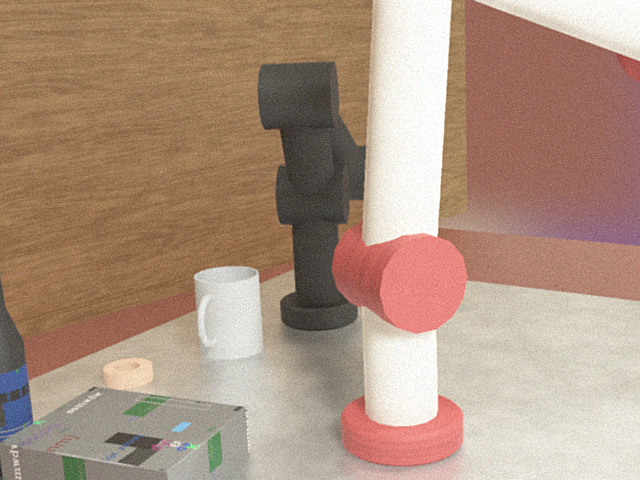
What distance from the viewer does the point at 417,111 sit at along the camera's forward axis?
0.973 m

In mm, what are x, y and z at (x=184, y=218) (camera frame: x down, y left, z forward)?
(-107, 672, 4842)

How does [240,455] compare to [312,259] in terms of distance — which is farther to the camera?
[312,259]

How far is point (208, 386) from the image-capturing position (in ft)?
4.182

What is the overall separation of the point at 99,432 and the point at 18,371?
11.6 cm

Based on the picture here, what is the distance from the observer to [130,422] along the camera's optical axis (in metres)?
1.025

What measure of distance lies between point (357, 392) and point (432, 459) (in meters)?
0.220

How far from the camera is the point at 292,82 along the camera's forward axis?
1324mm

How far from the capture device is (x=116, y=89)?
14.668 feet

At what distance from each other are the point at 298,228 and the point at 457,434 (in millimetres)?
514

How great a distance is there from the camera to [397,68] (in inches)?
38.09

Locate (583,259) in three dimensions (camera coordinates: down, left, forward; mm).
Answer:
(103, -1395, 5170)

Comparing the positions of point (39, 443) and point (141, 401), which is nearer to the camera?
point (39, 443)

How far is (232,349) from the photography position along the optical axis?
1.367 meters

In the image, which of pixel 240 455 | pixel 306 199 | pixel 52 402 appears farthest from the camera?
pixel 306 199

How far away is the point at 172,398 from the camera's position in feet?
3.558

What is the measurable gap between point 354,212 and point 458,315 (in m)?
4.206

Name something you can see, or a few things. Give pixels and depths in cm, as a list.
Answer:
- mug (228, 312): 135.5 cm
